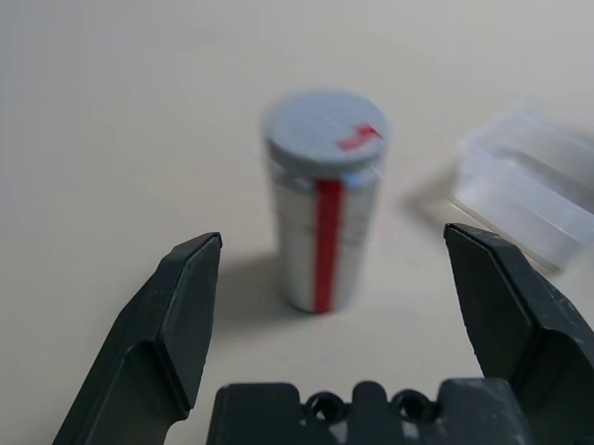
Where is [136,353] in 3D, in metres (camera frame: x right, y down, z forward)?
(-0.029, 0.024, 0.071)

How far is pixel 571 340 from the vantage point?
0.233 feet

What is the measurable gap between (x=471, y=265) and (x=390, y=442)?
0.065 metres

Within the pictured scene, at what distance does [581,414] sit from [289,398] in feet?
0.172

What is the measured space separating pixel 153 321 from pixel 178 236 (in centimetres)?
19.9

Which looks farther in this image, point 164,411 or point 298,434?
point 164,411

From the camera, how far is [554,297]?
0.082 metres

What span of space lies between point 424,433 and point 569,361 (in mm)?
36

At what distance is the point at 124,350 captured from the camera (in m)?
0.069

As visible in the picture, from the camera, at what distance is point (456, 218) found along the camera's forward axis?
28.6 centimetres

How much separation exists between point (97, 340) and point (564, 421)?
21.9 cm

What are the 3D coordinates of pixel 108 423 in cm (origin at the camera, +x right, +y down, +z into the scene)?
(-3.0, 3.2, 6.2)

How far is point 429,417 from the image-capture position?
0.060 meters

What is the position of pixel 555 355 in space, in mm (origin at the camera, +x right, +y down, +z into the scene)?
(50, 26, 74)

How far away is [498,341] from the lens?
8.9 centimetres

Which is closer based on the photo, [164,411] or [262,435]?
[262,435]

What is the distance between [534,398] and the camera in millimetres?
79

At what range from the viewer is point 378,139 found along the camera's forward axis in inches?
5.94

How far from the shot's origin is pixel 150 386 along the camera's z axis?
0.075 meters
